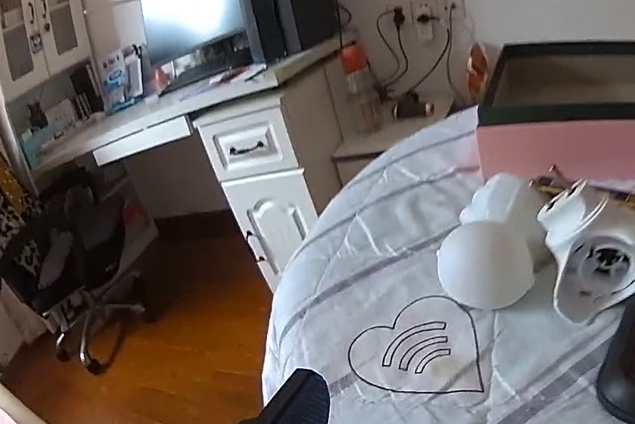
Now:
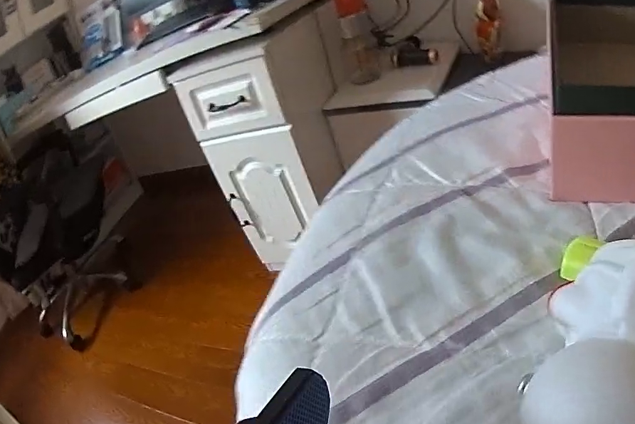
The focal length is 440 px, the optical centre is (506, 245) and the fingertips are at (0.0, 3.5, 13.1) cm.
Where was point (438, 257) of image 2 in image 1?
[406, 213]
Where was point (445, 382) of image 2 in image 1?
[402, 267]
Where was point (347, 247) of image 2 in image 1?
[351, 213]
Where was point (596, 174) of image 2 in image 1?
[513, 164]
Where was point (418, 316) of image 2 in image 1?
[391, 241]
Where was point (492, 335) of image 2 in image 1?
[432, 247]
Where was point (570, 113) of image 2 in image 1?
[491, 124]
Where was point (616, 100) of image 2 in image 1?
[528, 113]
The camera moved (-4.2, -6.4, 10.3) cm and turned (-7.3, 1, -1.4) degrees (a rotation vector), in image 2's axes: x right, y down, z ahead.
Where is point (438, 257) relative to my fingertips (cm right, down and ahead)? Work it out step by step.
Same point in image 1: (406, 213)
Lens distortion: small
Corrected for the turn = (406, 213) rotated by (7.3, -1, 1.4) degrees = (398, 153)
Disparity in y = 153 − 257 = -104 px
Pixels from centre = 153 − 245 = -92 px
Depth = (focal length × move down − pixels from centre × move ahead) / disparity = (440 × (-6.4) − (-92) × 10.3) / (-104) = (-2816 − (-947.6)) / (-104) = -1868.4 / (-104) = 18.0 cm
Right of the camera = (x − centre x) × depth / focal length = (438 − 506) × 18.0 / 440 = -2.8 cm
Down from the camera = (y − centre y) × depth / focal length = (257 − 245) × 18.0 / 440 = 0.5 cm
From the fingertips = (right, down, depth) − fingertips = (-2.8, 0.5, 18.0) − (0.0, 3.5, 13.1) = (-2.8, -3.0, 4.9) cm
Between the fingers? no
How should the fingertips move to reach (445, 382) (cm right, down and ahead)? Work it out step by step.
Same point in image 1: (402, 267)
Lens distortion: small
Corrected for the turn = (402, 267) rotated by (7.3, -1, 1.4) degrees = (394, 208)
Disparity in y = 208 − 382 = -174 px
Pixels from centre = 208 − 245 = -37 px
Depth = (focal length × move down − pixels from centre × move ahead) / disparity = (440 × (-6.4) − (-37) × 10.3) / (-174) = (-2816 − (-381.1)) / (-174) = -2434.9 / (-174) = 14.0 cm
Right of the camera ≈ -2.0 cm
Down from the camera ≈ 4.5 cm
From the fingertips = (right, down, depth) − fingertips = (-2.0, 4.5, 14.0) − (0.0, 3.5, 13.1) = (-2.0, 1.0, 0.9) cm
Between the fingers? maybe
